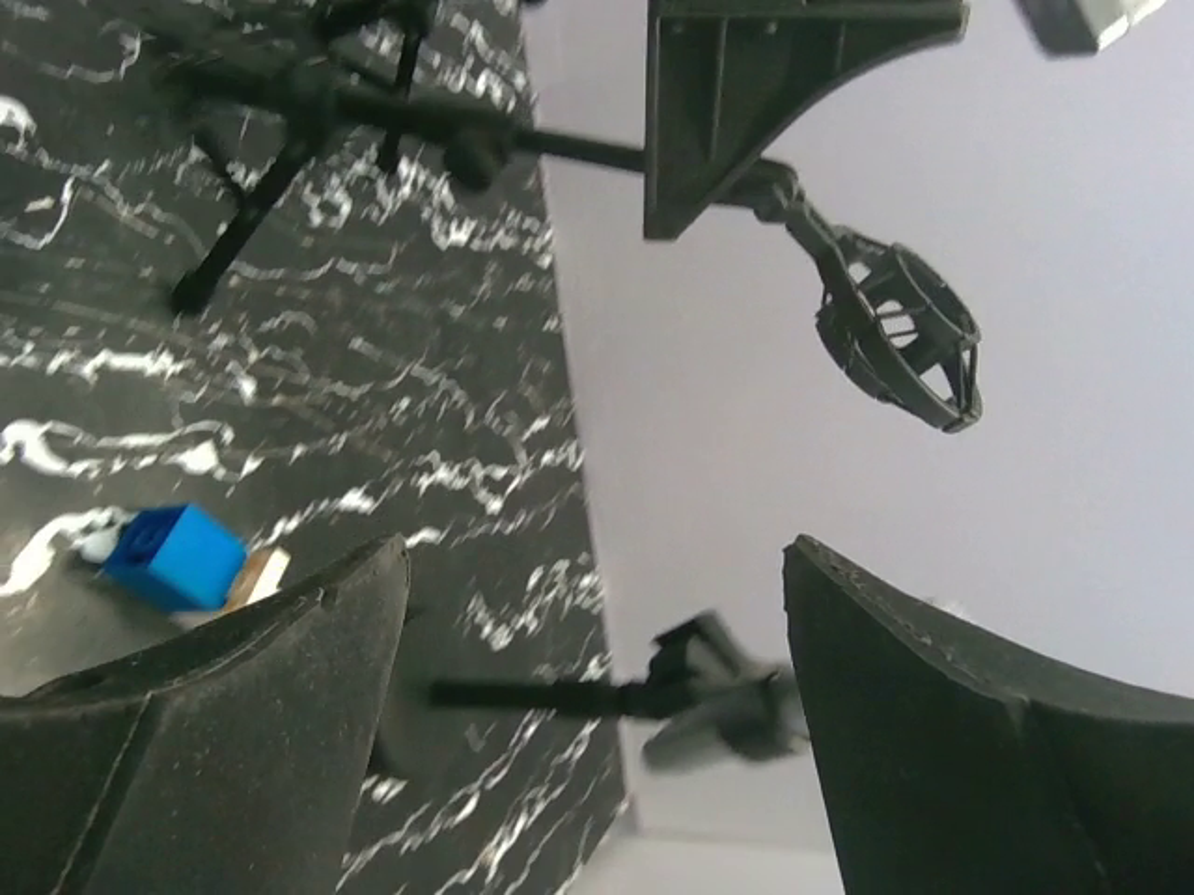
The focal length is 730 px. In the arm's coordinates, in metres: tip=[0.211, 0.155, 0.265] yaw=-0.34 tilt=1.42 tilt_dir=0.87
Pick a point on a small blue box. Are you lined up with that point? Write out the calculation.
Small blue box: pixel (176, 558)
Where the gripper would land if it went straight down: left of the image
Error right in the image ~ 0.069 m
Error up in the image ~ 0.026 m
Image right, in the arm's axes = (cos(yaw), sin(yaw)) = (cos(-0.34), sin(-0.34)) = (0.943, -0.333)
Image up, in the arm's axes = (-sin(yaw), cos(yaw)) = (0.333, 0.943)
Move = error right * image right + error up * image up = 0.069 * (0.943, -0.333) + 0.026 * (0.333, 0.943) = (0.074, 0.002) m
New position = tip + move = (0.211, 0.155) + (0.074, 0.002) = (0.285, 0.157) m
Length of the move = sqrt(0.074**2 + 0.002**2) = 0.074 m
Lined up (within 0.02 m)? 0.074 >= 0.02, so no
